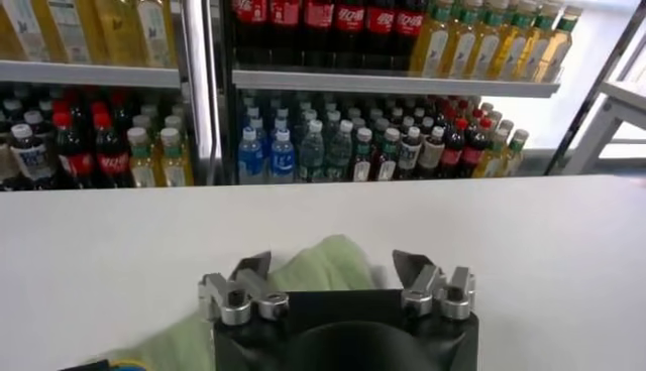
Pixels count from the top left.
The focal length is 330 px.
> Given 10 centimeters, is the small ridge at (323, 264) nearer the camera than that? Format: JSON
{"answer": false}
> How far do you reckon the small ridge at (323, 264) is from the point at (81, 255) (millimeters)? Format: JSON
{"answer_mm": 152}
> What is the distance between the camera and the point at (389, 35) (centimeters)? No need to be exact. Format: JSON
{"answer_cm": 78}
